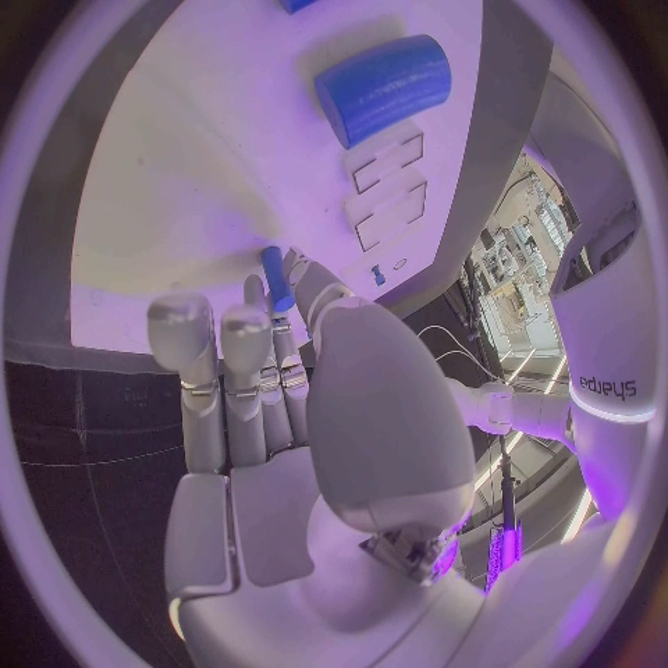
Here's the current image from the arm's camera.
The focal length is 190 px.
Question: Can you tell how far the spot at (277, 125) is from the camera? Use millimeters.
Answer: Approx. 73 millimeters.

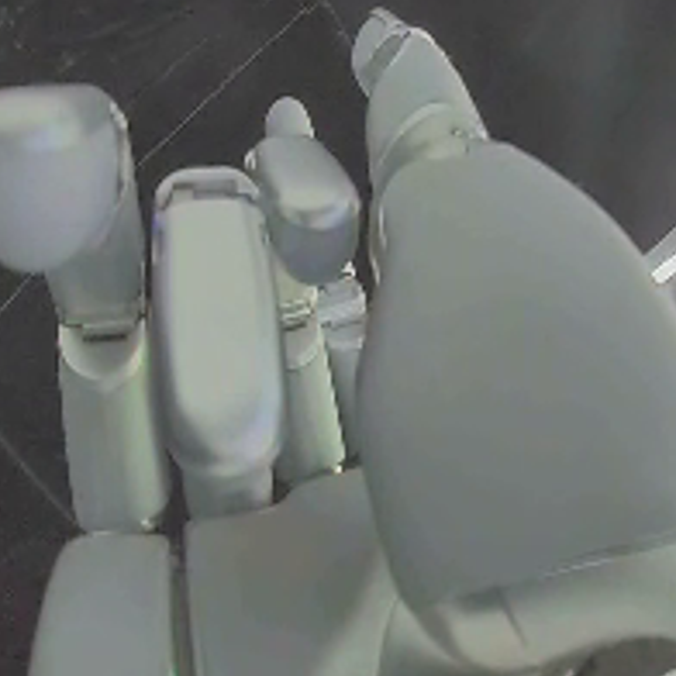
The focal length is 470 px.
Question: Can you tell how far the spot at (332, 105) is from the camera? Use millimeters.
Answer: Approx. 866 millimeters.

